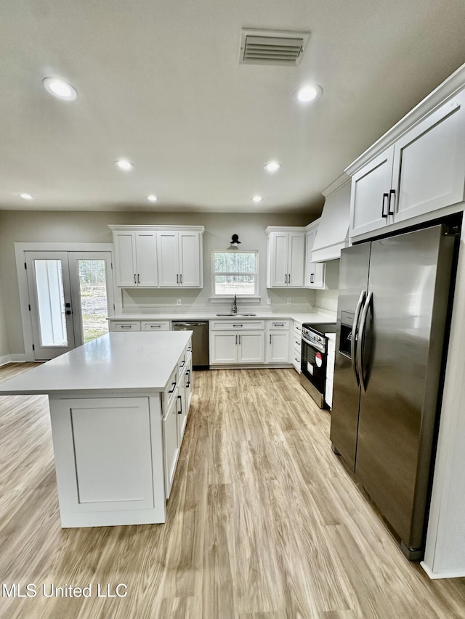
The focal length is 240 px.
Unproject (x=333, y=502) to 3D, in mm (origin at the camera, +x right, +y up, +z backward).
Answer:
(691, -1326, -1669)

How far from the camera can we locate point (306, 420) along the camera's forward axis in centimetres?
266

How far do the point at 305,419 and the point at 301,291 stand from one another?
8.53 feet

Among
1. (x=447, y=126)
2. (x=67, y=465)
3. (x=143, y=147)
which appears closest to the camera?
(x=447, y=126)

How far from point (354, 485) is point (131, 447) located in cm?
163

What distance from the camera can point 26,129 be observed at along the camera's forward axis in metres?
1.98

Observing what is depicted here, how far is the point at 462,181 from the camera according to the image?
41.1 inches

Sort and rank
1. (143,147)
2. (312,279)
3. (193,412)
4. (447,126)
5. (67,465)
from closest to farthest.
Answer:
(447,126), (67,465), (143,147), (193,412), (312,279)

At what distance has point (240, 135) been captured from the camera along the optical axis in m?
2.07

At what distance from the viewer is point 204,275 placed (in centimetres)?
458

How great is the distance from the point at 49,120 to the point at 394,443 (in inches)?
128

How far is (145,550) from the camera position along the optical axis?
1.36m

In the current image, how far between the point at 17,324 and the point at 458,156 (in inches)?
242

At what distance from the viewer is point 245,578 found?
123 cm

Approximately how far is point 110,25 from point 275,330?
367cm

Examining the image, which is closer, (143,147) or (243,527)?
(243,527)

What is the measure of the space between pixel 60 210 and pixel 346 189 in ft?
15.2

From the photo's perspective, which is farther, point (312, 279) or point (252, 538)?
point (312, 279)

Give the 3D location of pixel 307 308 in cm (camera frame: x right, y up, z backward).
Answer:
(146, 1, -472)

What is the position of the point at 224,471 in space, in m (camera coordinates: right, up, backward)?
(-0.07, -1.29, -1.94)

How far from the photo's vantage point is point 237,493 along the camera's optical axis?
5.71 ft

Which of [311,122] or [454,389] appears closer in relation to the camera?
[454,389]

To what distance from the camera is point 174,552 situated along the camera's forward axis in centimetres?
135
